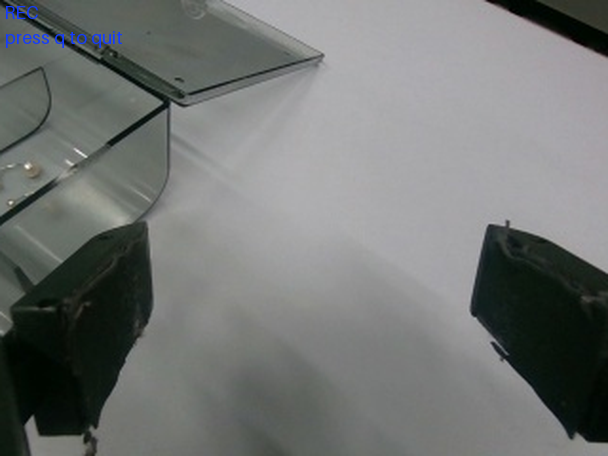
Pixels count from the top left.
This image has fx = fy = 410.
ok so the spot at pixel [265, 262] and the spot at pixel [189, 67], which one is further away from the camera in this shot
the spot at pixel [189, 67]
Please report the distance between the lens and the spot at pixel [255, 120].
about 193 mm
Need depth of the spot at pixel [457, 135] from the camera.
about 224 mm
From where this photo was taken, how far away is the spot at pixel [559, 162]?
about 232 mm
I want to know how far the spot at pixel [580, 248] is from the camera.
about 198 mm
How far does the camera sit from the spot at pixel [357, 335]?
about 145 mm
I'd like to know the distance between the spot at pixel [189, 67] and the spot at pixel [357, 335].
about 153 mm
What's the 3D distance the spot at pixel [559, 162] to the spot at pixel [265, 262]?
about 178 mm
